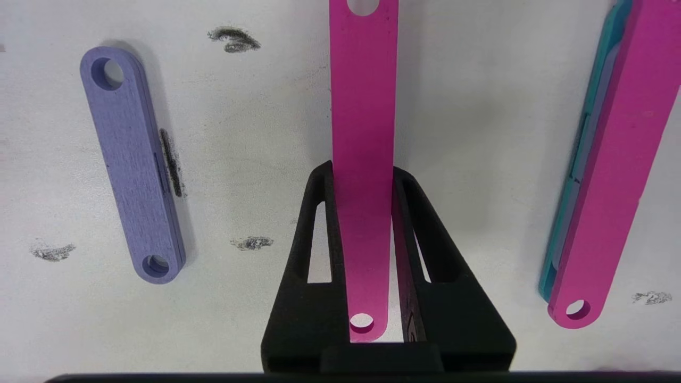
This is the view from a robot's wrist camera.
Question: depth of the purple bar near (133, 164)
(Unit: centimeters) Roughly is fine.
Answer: 12cm or so.

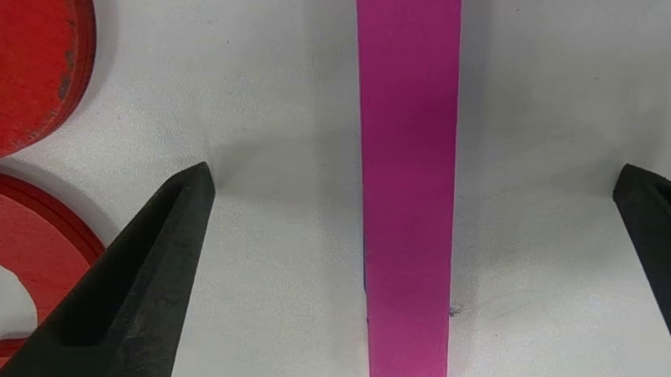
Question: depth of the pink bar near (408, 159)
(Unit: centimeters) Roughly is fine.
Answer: 11cm or so.

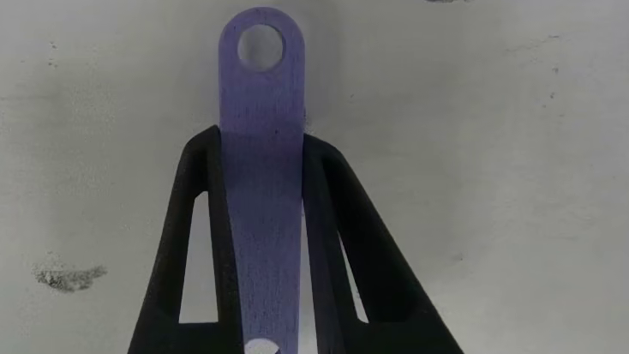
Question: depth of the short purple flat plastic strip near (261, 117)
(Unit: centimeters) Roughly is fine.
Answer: 12cm or so.

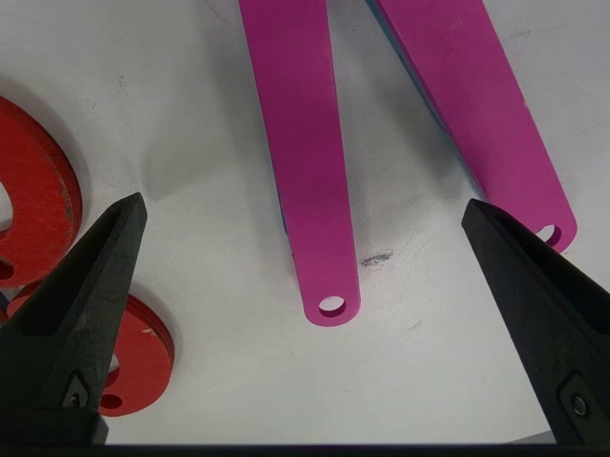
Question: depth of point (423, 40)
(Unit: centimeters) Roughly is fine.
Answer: 10cm or so.

